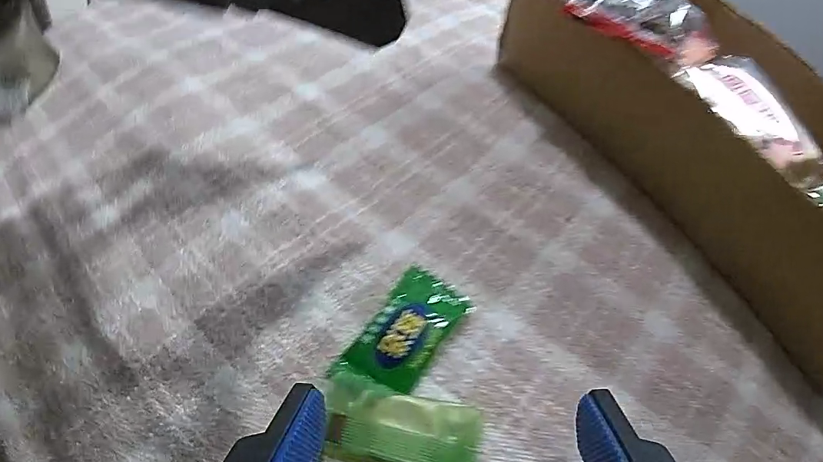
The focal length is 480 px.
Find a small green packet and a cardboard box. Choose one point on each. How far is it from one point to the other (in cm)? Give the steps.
Small green packet: at (395, 347), depth ≈ 14.2 cm
Cardboard box: at (800, 275), depth ≈ 14.9 cm
Gap across the image ≈ 15.7 cm
Depth gap = 14.9 - 14.2 = 0.7 cm
Distance = sqrt(gap across the image^2 + depth gap^2) = sqrt(15.7^2 + 0.7^2) = 15.7 cm
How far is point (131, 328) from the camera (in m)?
0.134
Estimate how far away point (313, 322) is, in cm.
14.8
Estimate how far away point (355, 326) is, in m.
0.150
